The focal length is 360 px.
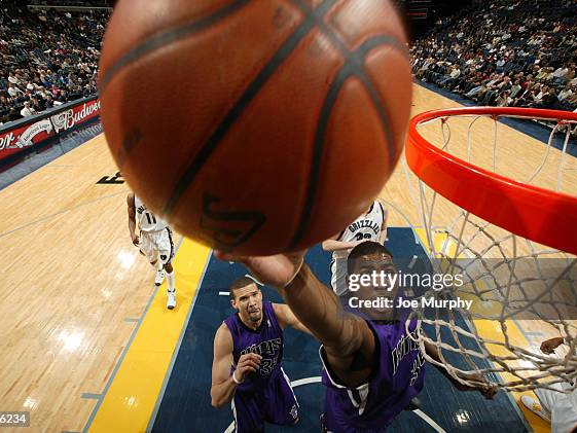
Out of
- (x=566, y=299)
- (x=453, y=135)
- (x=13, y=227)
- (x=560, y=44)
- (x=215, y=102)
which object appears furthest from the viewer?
(x=560, y=44)

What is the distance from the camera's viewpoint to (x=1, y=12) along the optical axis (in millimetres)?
18653

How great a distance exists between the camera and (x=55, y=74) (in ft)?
44.5

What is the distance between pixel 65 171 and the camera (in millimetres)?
6916

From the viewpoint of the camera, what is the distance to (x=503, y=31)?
58.3ft

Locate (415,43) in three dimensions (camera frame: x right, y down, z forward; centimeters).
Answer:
(848, -1160, 2464)

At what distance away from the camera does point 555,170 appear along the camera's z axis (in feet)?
22.4

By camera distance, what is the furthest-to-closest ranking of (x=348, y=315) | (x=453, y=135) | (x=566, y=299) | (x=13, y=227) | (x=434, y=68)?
(x=434, y=68) > (x=453, y=135) > (x=13, y=227) > (x=566, y=299) > (x=348, y=315)

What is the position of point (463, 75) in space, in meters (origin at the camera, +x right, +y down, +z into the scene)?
(6.91, -5.58, 14.57)

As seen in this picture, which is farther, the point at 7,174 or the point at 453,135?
the point at 453,135

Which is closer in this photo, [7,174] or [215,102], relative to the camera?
[215,102]

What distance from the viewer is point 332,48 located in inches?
26.5

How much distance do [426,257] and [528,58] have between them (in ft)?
43.7

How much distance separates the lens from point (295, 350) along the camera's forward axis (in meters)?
3.22

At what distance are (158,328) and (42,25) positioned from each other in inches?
922

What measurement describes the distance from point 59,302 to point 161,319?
3.85 feet

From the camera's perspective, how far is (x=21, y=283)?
4.03 meters

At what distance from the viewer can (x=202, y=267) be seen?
4.33m

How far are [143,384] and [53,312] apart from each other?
145 cm

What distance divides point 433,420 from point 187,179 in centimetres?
282

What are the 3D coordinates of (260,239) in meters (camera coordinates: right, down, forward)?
(-0.06, 0.05, 0.77)

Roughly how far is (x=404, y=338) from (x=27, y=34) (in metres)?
22.6

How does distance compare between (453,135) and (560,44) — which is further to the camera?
(560,44)
